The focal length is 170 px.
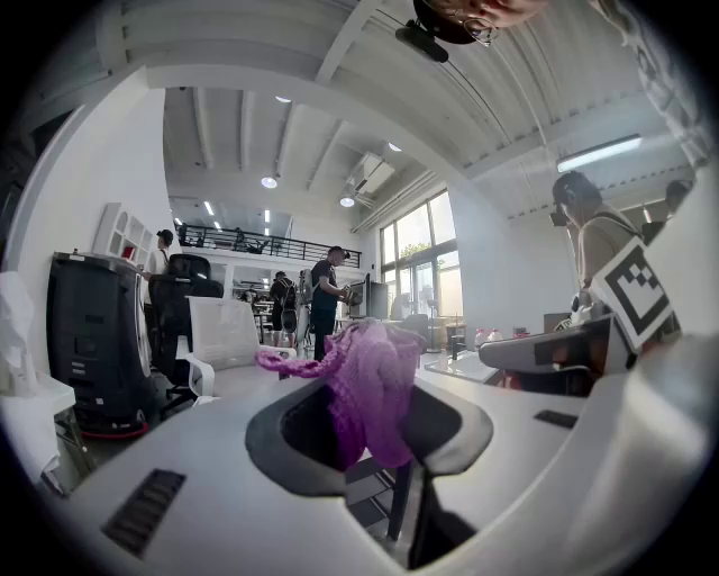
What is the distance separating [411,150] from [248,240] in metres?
6.01

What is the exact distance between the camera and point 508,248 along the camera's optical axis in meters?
2.74

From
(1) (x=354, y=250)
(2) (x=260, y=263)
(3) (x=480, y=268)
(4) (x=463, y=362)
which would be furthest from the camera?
(1) (x=354, y=250)

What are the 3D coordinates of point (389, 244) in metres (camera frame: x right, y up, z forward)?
(1.062, 1.666, 6.349)

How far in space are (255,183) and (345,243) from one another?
4206mm

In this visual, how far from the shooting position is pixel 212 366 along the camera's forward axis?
28.75 inches

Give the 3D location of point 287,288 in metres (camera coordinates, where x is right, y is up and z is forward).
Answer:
(-1.319, -0.006, 2.879)

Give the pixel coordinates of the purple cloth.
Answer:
(378,383)

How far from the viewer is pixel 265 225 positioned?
20.859 ft

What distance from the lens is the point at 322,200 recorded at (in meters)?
6.43

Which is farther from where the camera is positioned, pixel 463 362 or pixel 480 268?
pixel 480 268

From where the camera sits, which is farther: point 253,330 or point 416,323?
point 416,323

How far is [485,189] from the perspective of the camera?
190.8 cm

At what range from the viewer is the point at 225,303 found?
93.1 cm

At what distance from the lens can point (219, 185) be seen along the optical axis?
4367 mm

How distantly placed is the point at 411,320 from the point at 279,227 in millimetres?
7090

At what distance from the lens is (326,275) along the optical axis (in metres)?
1.81

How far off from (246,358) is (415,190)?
224.84 inches
